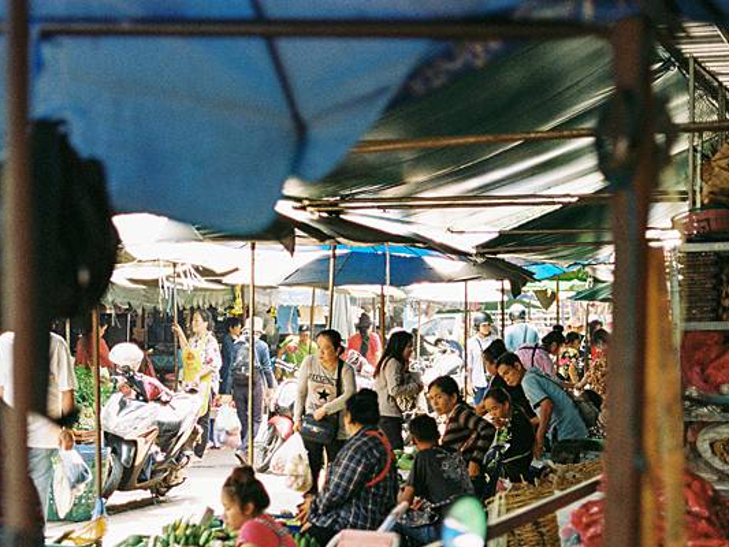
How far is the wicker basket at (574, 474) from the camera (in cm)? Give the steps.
Endpoints: (554, 479), (602, 470)
True size ~ 34.2 cm
Size in pixels = sqrt((602 - 554)**2 + (479 - 470)**2) = 49 px
Focal length ~ 1200 px
Distance = focal length * true size / size in pixels = 1200 * 34.2 / 49 = 837.6 cm
